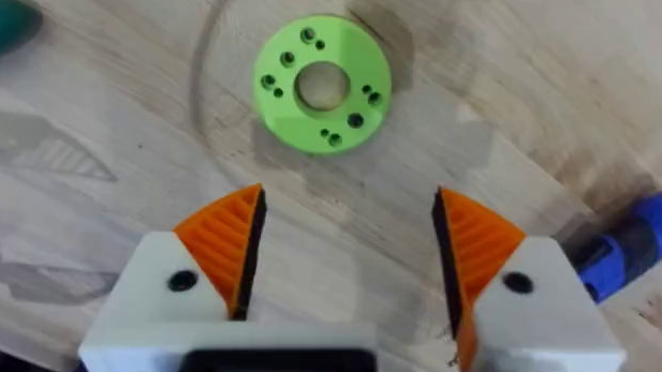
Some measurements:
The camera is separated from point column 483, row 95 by 11 in.
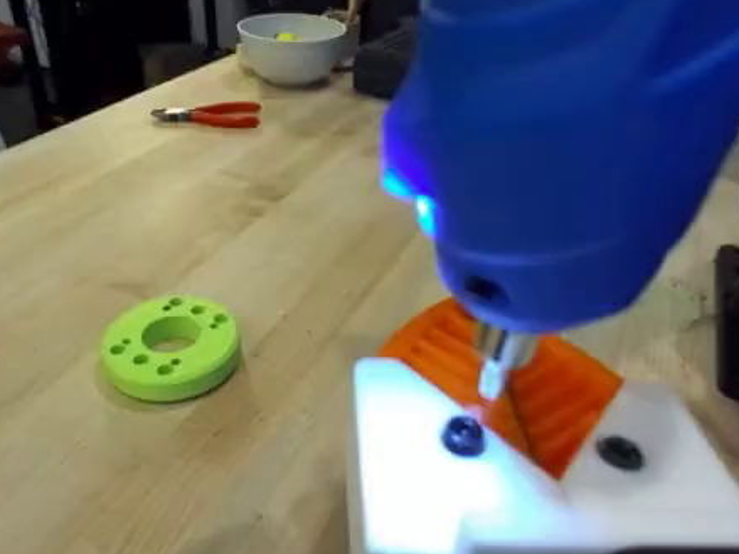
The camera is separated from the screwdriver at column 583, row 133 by 4 in.
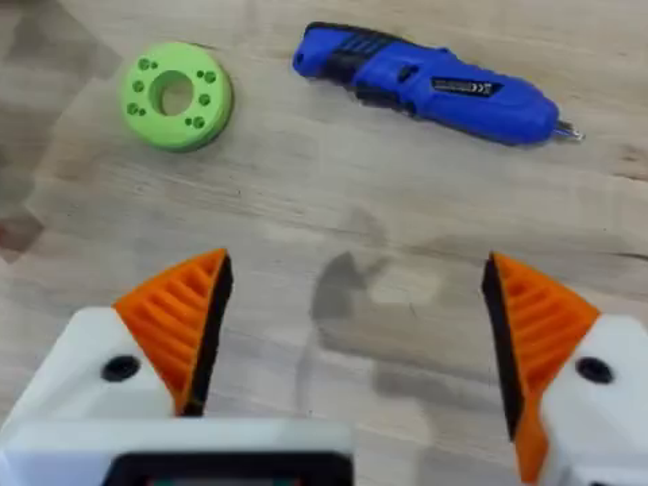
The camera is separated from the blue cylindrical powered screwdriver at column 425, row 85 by 14 in.
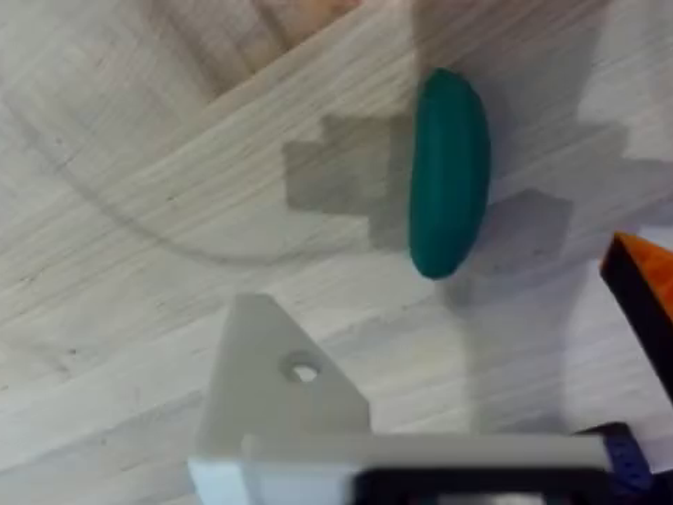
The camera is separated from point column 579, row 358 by 10 in.
